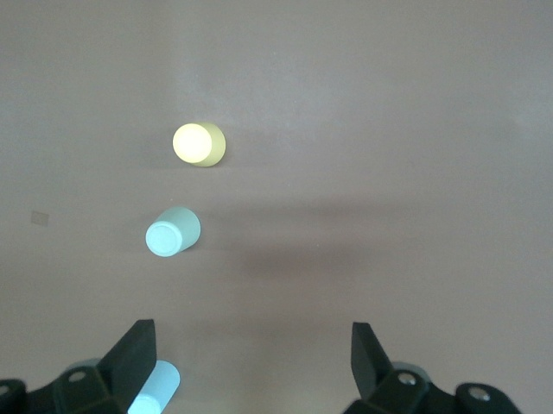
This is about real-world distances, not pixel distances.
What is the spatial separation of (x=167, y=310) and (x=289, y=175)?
336mm

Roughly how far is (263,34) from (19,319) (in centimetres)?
67.4

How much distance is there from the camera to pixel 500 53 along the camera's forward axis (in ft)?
1.78

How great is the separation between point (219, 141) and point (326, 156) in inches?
7.10

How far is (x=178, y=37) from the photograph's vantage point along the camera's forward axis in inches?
21.16

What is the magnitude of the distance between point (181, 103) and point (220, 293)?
341 mm

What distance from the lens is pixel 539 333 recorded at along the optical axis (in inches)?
24.56

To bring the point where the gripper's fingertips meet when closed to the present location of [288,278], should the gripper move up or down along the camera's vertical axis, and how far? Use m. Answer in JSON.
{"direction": "down", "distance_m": 0.067}

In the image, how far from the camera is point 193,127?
482mm

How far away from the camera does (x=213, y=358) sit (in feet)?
2.07

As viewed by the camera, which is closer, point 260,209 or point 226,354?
point 260,209

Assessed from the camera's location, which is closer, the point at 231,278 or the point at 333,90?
the point at 333,90

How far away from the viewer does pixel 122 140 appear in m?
0.56

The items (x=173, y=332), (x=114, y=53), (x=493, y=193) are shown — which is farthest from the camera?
(x=173, y=332)

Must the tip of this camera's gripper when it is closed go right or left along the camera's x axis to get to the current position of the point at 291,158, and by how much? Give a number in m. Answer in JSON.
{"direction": "right", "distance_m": 0.033}

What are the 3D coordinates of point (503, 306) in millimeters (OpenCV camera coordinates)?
(417, 183, 615)

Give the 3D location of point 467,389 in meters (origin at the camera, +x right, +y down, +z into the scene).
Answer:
(0.056, 0.054, 0.098)

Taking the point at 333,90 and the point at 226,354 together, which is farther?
the point at 226,354

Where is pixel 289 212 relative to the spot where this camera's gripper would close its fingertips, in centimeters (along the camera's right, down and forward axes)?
(3.0, -5.2, 42.1)

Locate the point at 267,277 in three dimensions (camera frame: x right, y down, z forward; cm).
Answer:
(-2.0, 12.5, 60.4)

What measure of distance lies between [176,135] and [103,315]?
1.237ft

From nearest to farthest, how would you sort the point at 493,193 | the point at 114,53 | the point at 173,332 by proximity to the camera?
the point at 114,53 → the point at 493,193 → the point at 173,332

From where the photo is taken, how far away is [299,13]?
532mm

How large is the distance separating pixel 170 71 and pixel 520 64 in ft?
1.89

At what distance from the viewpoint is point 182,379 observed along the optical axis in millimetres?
638

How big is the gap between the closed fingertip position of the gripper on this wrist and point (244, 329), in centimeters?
48.9

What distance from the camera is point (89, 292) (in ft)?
2.00
